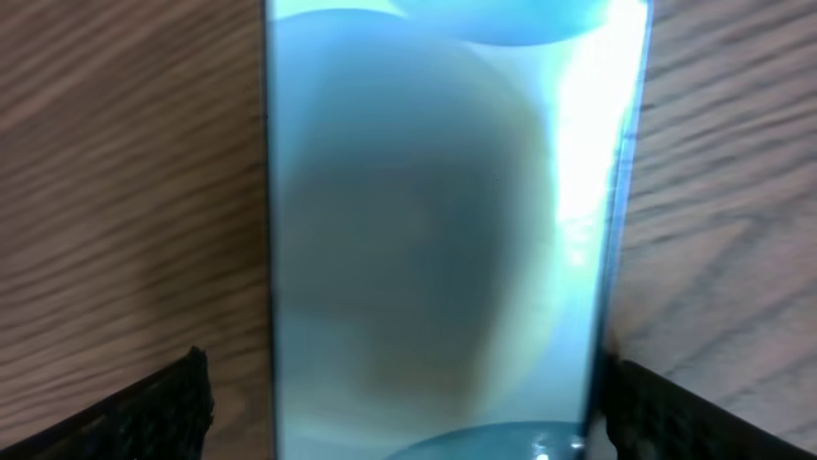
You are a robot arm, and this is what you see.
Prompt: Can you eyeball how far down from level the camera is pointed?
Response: approx. 75°

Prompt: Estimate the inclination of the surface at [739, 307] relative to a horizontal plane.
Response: approx. 0°

